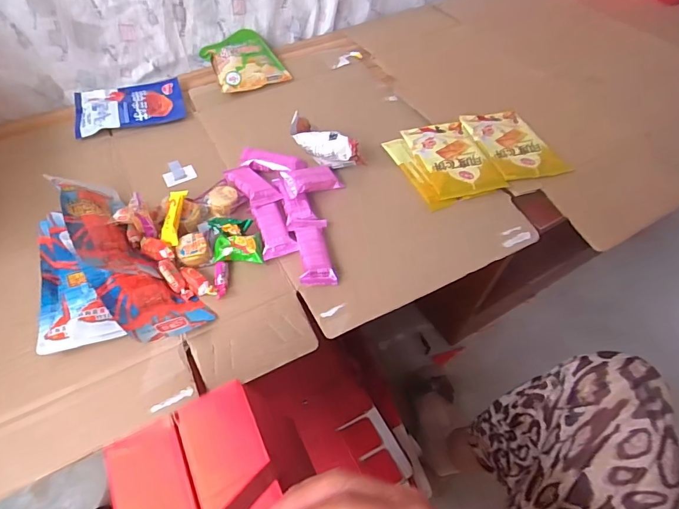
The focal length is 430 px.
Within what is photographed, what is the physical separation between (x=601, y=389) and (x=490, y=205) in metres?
0.26

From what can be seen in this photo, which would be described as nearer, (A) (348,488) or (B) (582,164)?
(A) (348,488)

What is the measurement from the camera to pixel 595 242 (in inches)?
44.44

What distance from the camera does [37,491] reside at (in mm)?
783

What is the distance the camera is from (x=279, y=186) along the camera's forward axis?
576mm

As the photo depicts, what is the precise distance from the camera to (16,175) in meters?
0.60

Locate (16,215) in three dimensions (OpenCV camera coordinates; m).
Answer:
(-0.454, -0.055, 0.559)

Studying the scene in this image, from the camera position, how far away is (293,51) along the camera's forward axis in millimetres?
836

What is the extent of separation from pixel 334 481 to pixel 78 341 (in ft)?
1.04

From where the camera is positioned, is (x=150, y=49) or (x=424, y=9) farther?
(x=424, y=9)

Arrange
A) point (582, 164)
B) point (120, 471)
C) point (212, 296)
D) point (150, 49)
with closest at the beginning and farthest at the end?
point (120, 471), point (212, 296), point (150, 49), point (582, 164)

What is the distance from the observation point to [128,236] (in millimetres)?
519

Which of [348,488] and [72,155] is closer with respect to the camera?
[348,488]

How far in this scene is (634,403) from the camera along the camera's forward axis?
1.446 feet

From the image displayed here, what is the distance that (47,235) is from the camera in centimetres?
50.6

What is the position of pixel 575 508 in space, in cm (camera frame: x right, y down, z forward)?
(22.1, 24.1, 42.8)

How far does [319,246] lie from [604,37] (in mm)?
673

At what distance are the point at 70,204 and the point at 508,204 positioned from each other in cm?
57.2

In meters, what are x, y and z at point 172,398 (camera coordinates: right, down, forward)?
(-0.177, 0.152, 0.435)

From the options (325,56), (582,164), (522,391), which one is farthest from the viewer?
(582,164)

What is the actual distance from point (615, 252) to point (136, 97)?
118.9 cm

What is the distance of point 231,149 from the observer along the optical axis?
2.151 feet

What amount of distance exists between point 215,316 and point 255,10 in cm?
61.0
